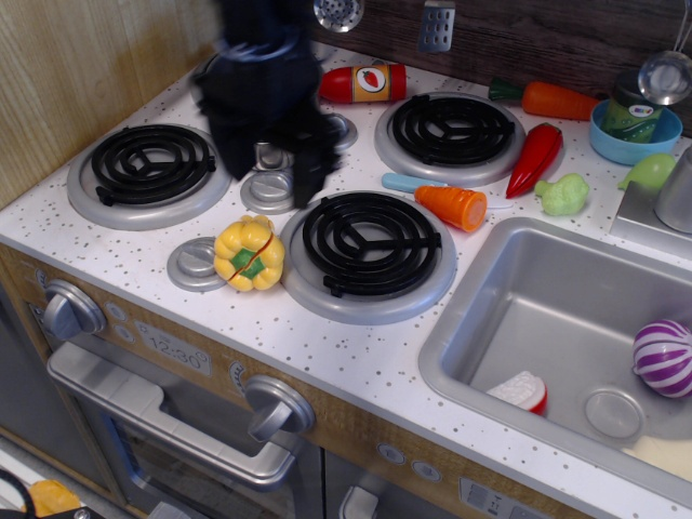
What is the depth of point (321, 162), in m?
0.38
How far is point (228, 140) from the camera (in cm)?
40.9
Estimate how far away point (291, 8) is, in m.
0.32
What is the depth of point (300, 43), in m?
0.36
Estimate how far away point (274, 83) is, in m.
0.35
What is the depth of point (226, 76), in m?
0.39
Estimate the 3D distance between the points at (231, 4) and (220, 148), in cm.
10.4
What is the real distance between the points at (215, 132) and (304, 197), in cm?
6.7
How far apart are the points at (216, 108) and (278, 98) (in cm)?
5.3
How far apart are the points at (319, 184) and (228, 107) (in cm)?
7.3
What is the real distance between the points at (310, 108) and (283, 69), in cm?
3.0
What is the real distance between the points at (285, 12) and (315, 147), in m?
0.08
